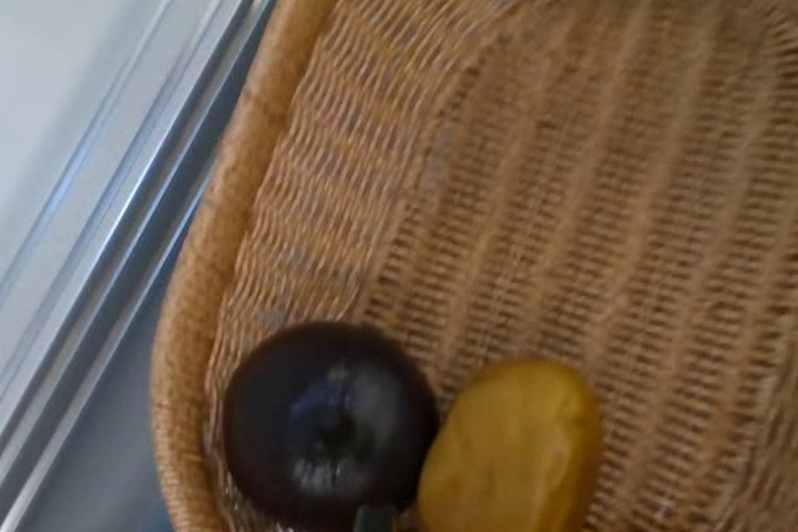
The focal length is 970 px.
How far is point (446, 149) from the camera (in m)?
0.43
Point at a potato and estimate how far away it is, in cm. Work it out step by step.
Position in the image: (512, 477)
Edges: (425, 459), (587, 509)
Apparent span = √((587 - 425)² + (509 - 459)²) = 170 px
True span ≈ 6.0 cm
Distance = focal length · true span / apparent span = 970 · 6.0 / 170 = 34.2 cm
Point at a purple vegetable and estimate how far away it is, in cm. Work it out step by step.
Position in the image: (330, 424)
Edges: (289, 526), (361, 325)
Apparent span = √((361 - 289)² + (526 - 325)²) = 214 px
True span ≈ 7.8 cm
Distance = focal length · true span / apparent span = 970 · 7.8 / 214 = 35.4 cm
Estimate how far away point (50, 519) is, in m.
0.55
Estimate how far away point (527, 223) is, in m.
0.41
